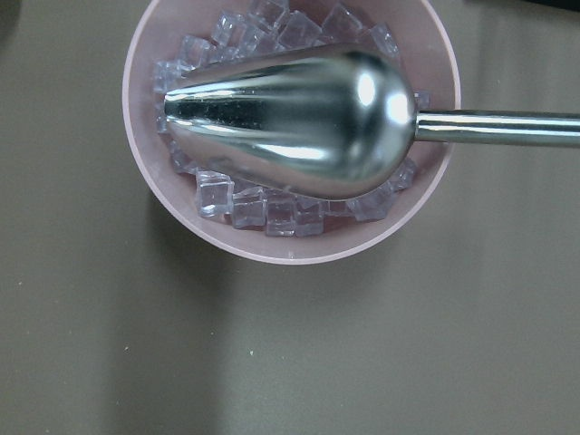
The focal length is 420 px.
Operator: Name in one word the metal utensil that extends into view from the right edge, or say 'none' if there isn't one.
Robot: Scoop
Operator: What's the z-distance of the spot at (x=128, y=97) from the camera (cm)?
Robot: About 24.4cm
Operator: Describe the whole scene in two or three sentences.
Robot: A shiny metal scoop reaches in from the right over a round pink container filled with small clear cubes that look like ice. The container sits on a plain grey-brown surface, which is mostly empty in the lower part of the view. Dark objects are partly visible at the top corners.
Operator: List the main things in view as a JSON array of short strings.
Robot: ["metal scoop", "pink bowl", "clear cubes", "grey-brown surface"]
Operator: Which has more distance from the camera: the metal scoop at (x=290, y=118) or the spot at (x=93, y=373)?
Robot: The spot at (x=93, y=373)
